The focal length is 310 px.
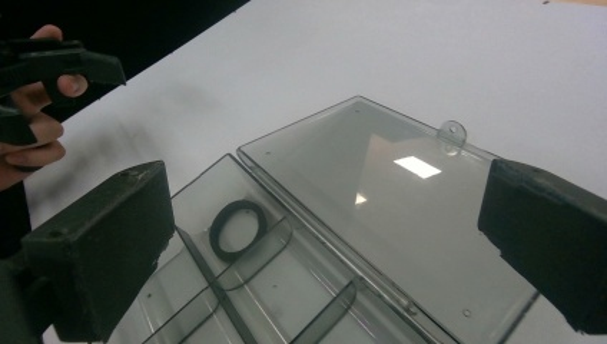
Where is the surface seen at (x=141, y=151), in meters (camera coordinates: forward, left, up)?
(0.331, 0.173, 0.022)

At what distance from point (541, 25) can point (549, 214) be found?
29.9 centimetres

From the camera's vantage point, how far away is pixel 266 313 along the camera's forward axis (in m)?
0.183

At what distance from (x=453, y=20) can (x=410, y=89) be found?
112 millimetres

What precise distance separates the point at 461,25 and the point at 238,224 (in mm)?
286

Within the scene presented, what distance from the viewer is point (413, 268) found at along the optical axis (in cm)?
17.6

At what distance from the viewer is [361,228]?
0.201 m

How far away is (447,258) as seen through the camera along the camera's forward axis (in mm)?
174

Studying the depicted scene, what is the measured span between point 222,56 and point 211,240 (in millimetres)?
278

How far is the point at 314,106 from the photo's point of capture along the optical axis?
0.293 m

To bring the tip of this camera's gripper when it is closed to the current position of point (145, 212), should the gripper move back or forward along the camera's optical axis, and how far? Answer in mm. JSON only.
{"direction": "back", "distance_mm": 40}

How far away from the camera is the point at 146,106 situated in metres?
0.388

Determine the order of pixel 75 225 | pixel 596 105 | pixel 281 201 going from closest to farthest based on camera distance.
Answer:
1. pixel 75 225
2. pixel 281 201
3. pixel 596 105

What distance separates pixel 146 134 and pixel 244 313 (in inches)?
9.81

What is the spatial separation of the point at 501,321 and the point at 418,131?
13.7 centimetres

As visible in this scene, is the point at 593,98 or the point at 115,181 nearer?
the point at 115,181

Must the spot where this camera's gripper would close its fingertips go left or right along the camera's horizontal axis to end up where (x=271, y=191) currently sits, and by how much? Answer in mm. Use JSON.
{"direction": "left", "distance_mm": 27}

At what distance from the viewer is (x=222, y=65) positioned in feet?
1.306

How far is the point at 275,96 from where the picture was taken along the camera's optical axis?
1.055 feet

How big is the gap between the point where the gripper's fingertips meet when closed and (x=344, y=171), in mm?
124

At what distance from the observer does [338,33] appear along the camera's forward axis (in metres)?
0.366

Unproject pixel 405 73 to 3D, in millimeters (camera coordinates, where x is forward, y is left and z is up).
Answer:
(285, -94, 90)

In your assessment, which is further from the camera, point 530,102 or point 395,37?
point 395,37

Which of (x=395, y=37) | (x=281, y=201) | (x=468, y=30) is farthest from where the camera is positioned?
(x=395, y=37)

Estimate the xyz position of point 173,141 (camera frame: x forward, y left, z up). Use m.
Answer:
(0.325, 0.135, 0.032)

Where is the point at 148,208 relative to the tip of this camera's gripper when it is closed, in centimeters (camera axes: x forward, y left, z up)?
(-3.8, 4.6, -0.2)

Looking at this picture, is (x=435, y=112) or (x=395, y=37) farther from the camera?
(x=395, y=37)
